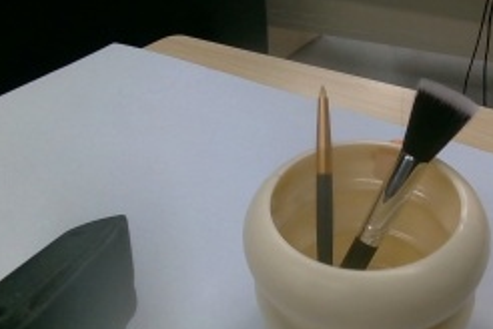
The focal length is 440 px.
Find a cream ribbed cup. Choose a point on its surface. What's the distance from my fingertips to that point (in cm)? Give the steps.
Where the fingertips would meet: at (330, 228), depth ≈ 11.2 cm
Cream ribbed cup: at (365, 295), depth ≈ 15.0 cm
Ahead = object depth - fingertip depth = 15.0 - 11.2 = 3.8 cm
Right of the fingertips ≈ 1.5 cm
Down from the fingertips ≈ 2.5 cm
Total distance = √(ahead² + right² + down²) = √(3.8² + 1.5² + 2.5²) = 4.8 cm
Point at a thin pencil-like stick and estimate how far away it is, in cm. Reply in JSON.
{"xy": [323, 173], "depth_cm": 20.1}
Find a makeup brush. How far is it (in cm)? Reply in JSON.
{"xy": [409, 169], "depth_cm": 19.3}
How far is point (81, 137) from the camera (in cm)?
42.8
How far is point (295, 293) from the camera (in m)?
0.163
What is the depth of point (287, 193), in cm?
20.4
